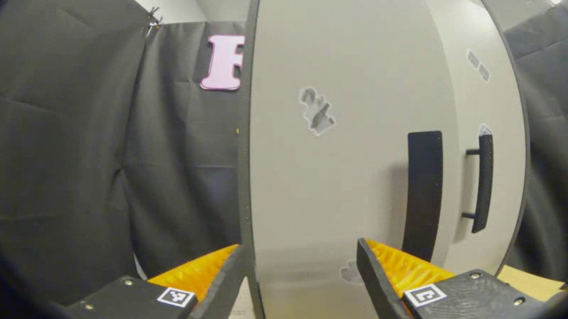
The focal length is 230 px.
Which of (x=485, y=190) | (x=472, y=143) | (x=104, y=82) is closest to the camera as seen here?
(x=485, y=190)

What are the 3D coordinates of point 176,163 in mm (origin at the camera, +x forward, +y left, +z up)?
(881, 451, -31)

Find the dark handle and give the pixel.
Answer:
[423, 196]

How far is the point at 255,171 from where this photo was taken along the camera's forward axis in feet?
1.026

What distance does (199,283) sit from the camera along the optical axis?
0.321ft

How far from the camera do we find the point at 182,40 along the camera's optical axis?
36.98 inches

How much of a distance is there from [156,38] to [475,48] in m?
1.308

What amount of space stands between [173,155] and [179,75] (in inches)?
16.79

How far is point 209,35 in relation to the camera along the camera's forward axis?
98.4 cm

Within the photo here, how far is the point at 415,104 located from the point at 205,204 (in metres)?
0.872

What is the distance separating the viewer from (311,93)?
10.78 inches

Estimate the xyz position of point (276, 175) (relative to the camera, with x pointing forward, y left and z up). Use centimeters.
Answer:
(29.8, 1.0, -2.4)

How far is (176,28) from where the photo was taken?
935mm

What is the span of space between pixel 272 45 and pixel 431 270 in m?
0.353

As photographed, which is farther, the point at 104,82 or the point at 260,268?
the point at 104,82

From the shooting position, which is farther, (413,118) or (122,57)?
(122,57)

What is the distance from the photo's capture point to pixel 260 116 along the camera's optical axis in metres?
0.308

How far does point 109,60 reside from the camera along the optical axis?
66.3 cm
